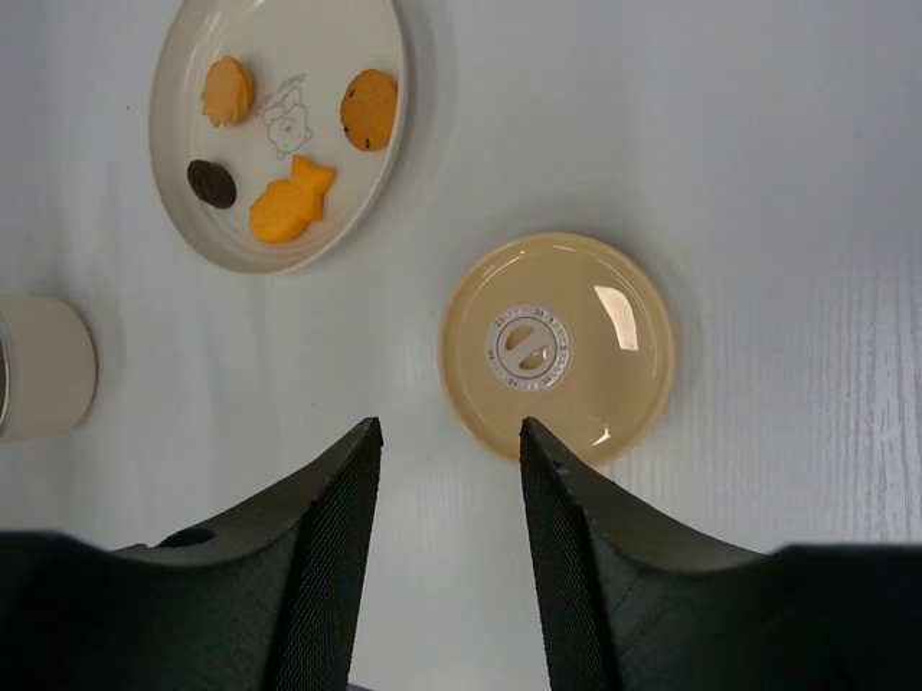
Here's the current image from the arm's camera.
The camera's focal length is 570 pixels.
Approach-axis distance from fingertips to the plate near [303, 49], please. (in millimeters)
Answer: 276 millimetres
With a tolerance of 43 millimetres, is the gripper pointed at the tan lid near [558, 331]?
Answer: no
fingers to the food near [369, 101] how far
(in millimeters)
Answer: 229 millimetres
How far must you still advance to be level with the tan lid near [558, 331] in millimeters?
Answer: 99 millimetres
